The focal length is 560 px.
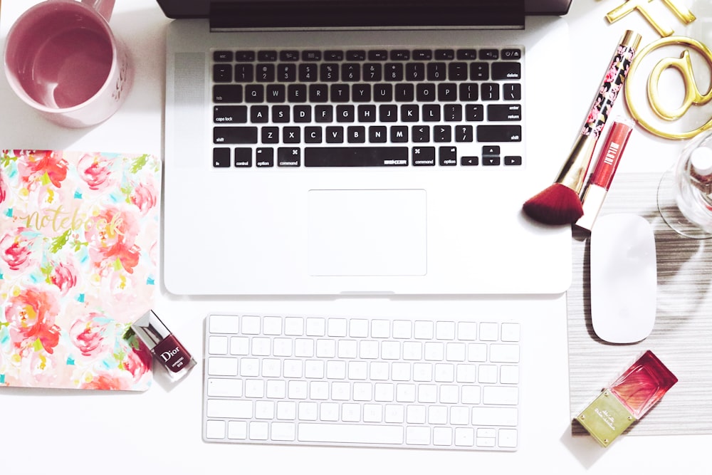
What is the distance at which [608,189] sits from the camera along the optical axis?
2.04ft

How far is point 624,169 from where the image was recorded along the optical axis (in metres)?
0.63

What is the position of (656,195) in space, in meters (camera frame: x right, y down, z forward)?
(0.34, -0.05, 0.63)

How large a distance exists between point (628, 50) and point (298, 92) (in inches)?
14.6

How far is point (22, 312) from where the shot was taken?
62cm

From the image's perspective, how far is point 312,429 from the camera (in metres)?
0.61

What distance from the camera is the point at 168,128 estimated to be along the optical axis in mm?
615

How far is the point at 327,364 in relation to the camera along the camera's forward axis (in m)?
0.62

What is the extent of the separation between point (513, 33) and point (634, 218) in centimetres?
24

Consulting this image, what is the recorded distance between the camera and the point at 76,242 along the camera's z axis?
62 centimetres

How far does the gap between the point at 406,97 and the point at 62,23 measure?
0.38 metres

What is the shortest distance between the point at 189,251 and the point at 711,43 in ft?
2.05

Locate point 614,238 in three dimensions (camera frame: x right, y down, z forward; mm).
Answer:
(287, 1, 618)

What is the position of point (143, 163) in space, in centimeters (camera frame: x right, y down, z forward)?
(-24, -8, 62)

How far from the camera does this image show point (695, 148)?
0.58 meters

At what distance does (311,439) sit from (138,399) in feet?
0.66

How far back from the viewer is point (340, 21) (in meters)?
0.61

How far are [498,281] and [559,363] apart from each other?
118 millimetres
